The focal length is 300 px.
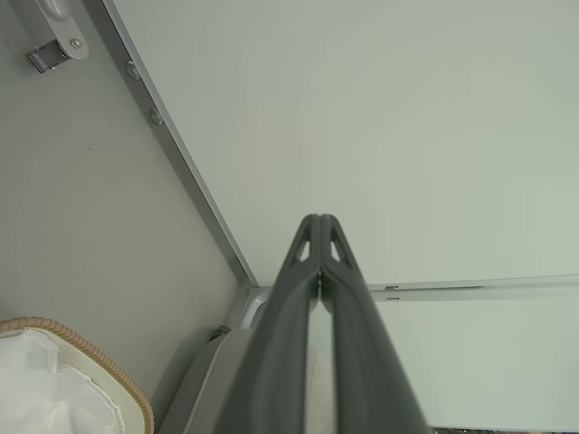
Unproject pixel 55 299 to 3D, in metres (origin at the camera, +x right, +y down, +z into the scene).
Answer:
(-0.344, 0.122, 0.451)

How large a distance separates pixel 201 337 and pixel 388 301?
49.9cm

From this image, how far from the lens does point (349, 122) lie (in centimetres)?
53.6

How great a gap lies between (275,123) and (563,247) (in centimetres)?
67.4

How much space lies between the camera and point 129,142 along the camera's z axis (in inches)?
23.70

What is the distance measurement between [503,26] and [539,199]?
34.0 cm

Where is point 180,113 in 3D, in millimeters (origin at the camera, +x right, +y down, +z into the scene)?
(-215, -206, 595)

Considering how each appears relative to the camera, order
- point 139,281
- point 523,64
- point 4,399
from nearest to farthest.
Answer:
point 4,399 → point 523,64 → point 139,281

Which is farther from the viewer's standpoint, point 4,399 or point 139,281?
point 139,281

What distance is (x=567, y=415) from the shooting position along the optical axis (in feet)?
3.237

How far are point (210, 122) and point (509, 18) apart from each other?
1.726 feet

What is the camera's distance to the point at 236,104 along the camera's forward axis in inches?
22.05

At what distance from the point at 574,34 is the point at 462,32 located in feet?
0.516

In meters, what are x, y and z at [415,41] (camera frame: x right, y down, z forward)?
(0.193, -0.271, 0.432)

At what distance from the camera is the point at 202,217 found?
0.796m

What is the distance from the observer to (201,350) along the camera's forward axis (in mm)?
675

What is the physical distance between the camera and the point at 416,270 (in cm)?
73.7

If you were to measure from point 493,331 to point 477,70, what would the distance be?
0.722 metres

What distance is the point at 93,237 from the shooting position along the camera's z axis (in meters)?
0.516

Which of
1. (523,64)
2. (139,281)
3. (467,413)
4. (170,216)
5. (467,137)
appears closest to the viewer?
(523,64)

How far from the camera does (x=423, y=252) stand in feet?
2.277

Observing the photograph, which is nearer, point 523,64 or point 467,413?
point 523,64

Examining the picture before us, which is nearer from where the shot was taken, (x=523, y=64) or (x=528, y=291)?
(x=523, y=64)
